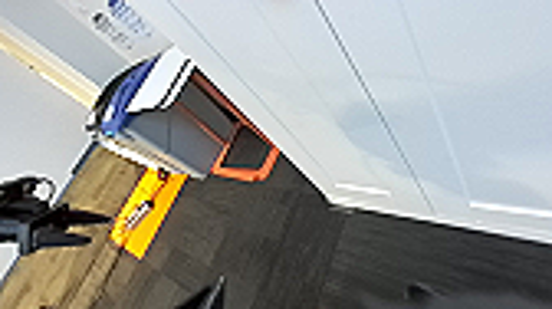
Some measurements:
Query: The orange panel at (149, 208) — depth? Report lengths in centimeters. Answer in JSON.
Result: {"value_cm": 202.2}
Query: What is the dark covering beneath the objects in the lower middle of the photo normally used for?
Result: Covering a floor
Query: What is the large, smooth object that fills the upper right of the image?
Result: A white cabinet or panelled surface
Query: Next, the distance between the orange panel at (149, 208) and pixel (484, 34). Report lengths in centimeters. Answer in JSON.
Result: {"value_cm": 206.6}
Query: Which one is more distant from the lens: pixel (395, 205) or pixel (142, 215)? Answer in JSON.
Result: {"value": "pixel (142, 215)"}
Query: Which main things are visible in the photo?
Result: White panels, a grey and blue bin-like object with an orange frame, a yellow-orange flat item, dark flooring, wood-look flooring, a black object
